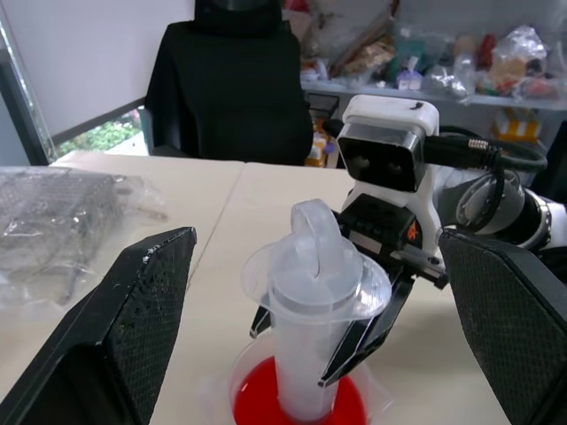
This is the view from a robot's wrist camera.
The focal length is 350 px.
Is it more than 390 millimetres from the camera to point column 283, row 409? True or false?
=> false
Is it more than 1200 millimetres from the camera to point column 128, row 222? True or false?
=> false
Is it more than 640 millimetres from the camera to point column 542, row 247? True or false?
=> false
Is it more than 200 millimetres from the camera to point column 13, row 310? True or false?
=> true
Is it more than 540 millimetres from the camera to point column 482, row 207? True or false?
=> false
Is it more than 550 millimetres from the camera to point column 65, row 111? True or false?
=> true
